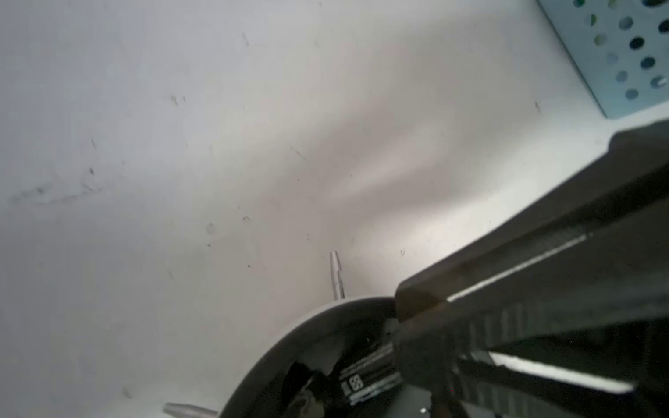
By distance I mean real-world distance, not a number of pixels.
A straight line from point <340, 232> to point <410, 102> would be 4 inches long.
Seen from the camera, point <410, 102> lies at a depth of 7 inches.
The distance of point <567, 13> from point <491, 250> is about 9 inches.
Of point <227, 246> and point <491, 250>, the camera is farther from point <227, 246>.
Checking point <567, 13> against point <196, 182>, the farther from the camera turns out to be point <567, 13>.
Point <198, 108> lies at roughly 6 inches from the camera.
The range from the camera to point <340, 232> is 6 inches.
